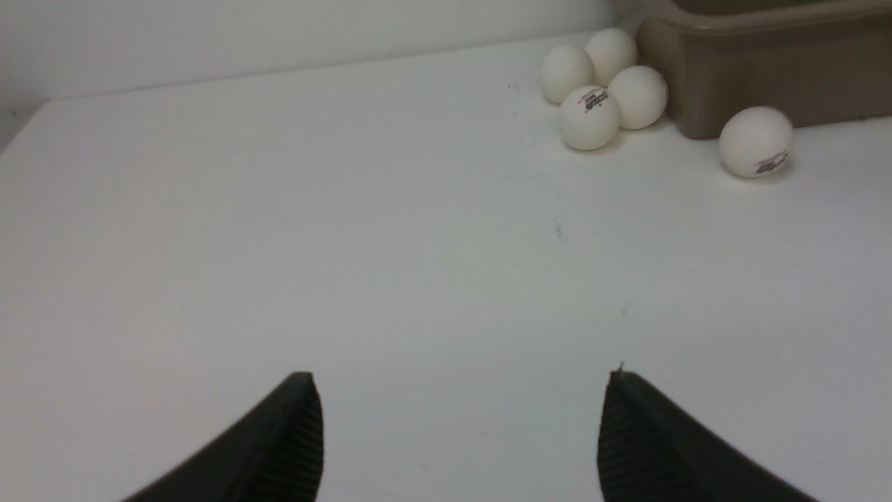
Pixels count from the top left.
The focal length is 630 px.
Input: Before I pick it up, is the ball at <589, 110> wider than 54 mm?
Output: Nope
